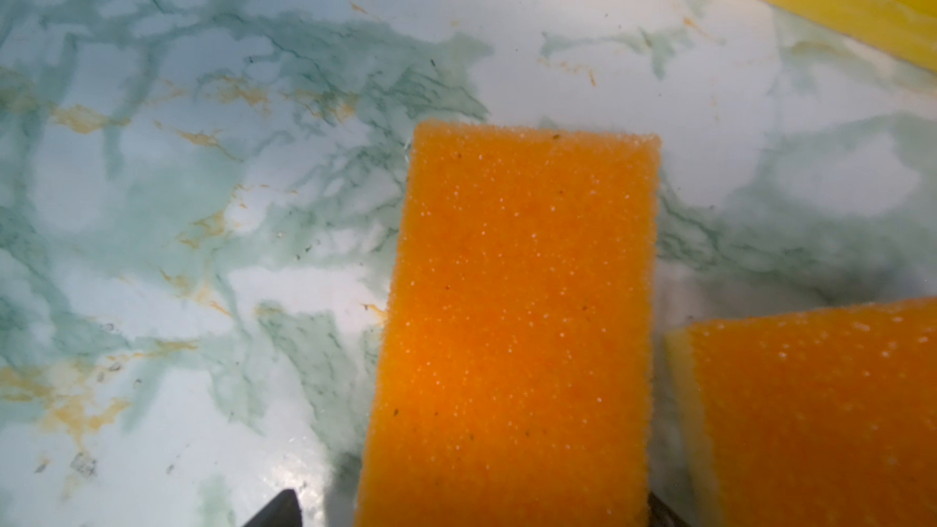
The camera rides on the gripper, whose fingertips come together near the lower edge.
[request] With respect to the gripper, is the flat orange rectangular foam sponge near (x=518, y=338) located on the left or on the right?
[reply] right
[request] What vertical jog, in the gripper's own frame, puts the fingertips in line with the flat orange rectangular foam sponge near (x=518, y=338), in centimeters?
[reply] up 4 centimeters
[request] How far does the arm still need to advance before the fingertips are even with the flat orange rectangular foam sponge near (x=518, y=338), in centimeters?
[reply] about 2 centimeters
